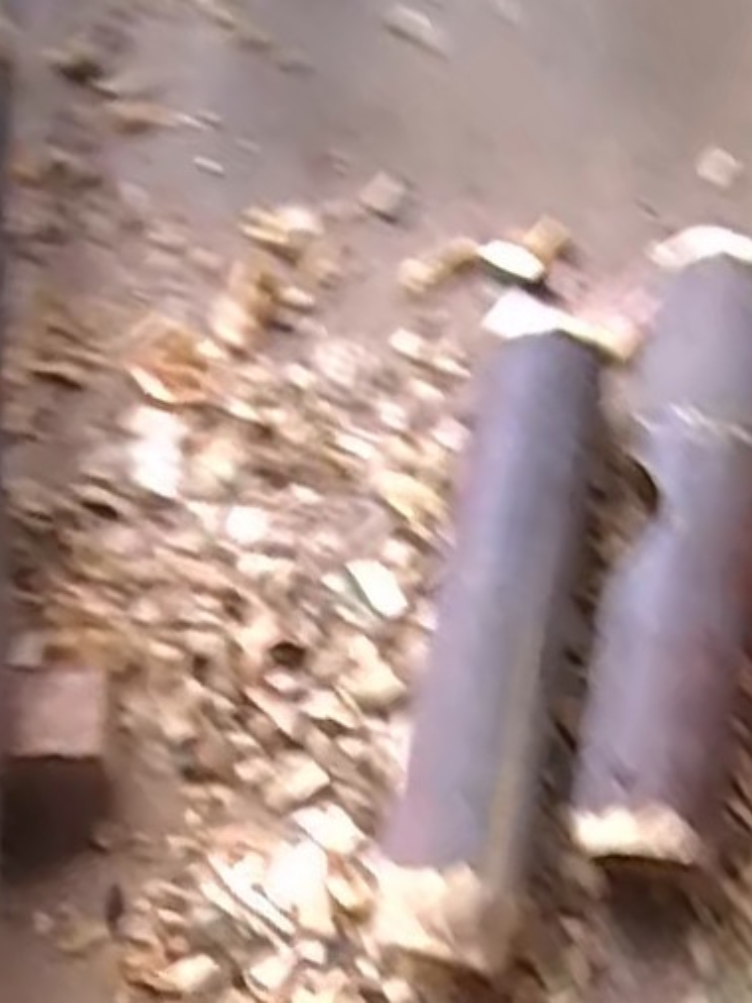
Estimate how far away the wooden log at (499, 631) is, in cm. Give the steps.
Edge pixels: (555, 308), (434, 959)
Real size ≈ 27.6 cm
Apparent size = √((555 − 434)² + (959 − 308)²) = 662 px
Focal length ≈ 1390 px
Depth = focal length × real size / apparent size = 1390 × 27.6 / 662 = 58.0 cm
